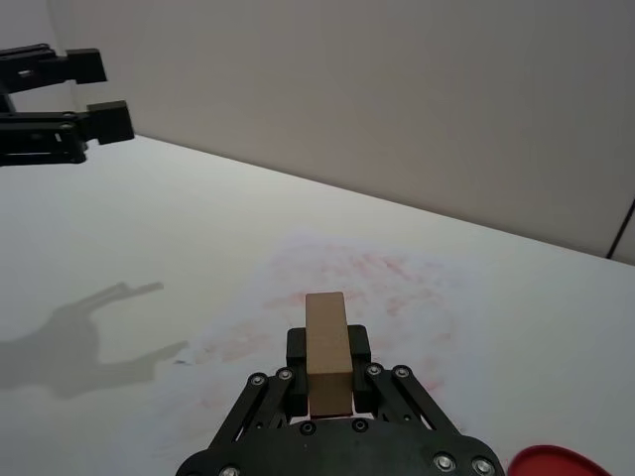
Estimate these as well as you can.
Compared with the point at (365, 352), is the point at (539, 431) closer to the camera? Write 1 for yes and 0 for no. Answer: 0
which one is more distant the point at (218, 115) or the point at (230, 315) Answer: point at (218, 115)
When you look at this picture and think about how far things are from the camera, which would you say is nearer, the point at (302, 378) or the point at (155, 82)? Answer: point at (302, 378)
Does the point at (598, 81) fall at a range of less than 20 centimeters from the camera? Write 1 for yes and 0 for no. Answer: 0
Let me check the distance from the point at (155, 82) to the point at (598, 81). In centimetres, please. Digits only. Answer: 61.6
